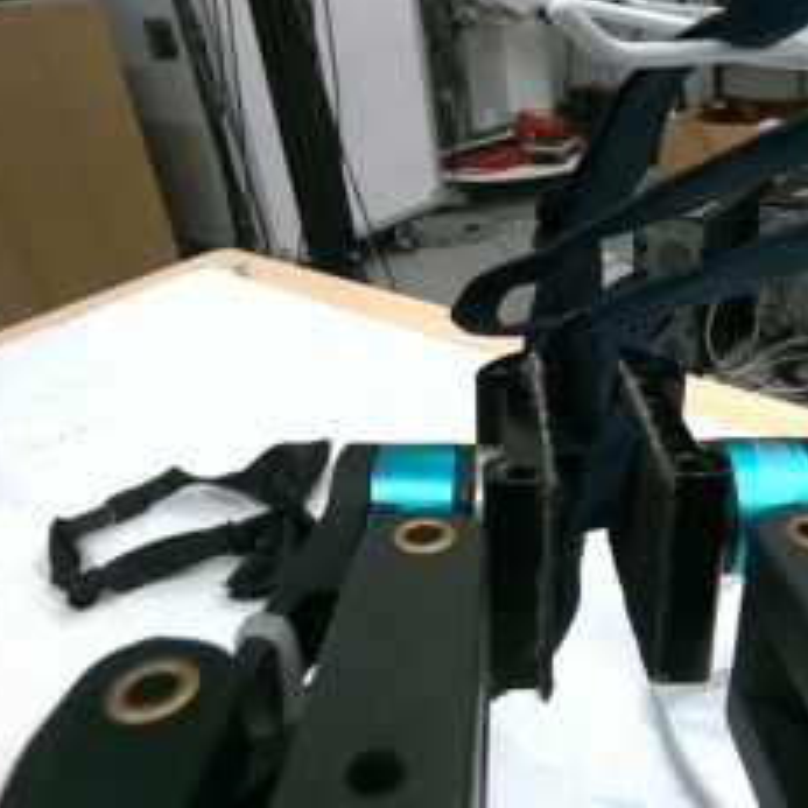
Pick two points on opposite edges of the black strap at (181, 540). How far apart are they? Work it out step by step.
Real span ≈ 11.4 cm
Edge pixels: (54, 569), (307, 512)
Span in pixels = √((307 − 54)² + (569 − 512)²) = 259 px
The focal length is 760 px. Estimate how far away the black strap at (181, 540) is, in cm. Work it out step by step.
Distance = focal length × real span ÷ span in pixels = 760 × 11.4 ÷ 259 = 33.5 cm
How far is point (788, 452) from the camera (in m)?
0.084
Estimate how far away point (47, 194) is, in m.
1.771
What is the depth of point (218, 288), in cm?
64.7
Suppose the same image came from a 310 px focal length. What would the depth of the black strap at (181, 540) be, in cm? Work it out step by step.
Distance = focal length × real span ÷ span in pixels = 310 × 11.4 ÷ 259 = 13.6 cm
